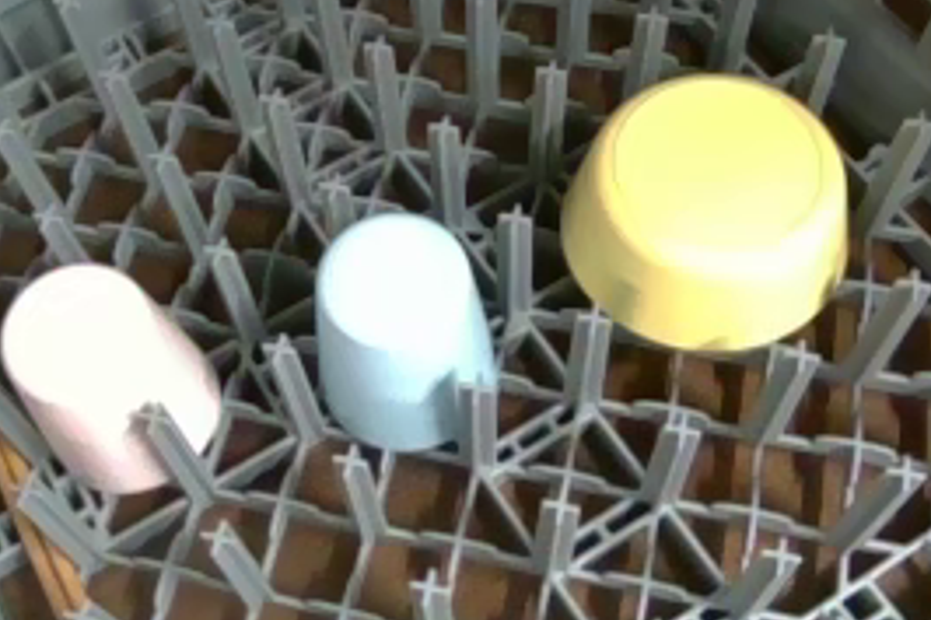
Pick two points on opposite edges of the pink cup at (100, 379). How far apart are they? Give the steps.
Physical size ≈ 6.1 cm
Opposite edges: (44, 430), (166, 320)
Apparent size = sqrt((166 - 44)^2 + (430 - 320)^2) = 164 px
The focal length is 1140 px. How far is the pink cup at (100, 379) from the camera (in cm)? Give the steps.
Distance from the camera = focal length * physical size / apparent size = 1140 * 6.1 / 164 = 42.4 cm
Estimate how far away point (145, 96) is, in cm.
60.5
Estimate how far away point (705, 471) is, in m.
0.472
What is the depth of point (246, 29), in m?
0.619
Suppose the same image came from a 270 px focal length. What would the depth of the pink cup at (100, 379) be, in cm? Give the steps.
Distance from the camera = focal length * physical size / apparent size = 270 * 6.1 / 164 = 10.0 cm
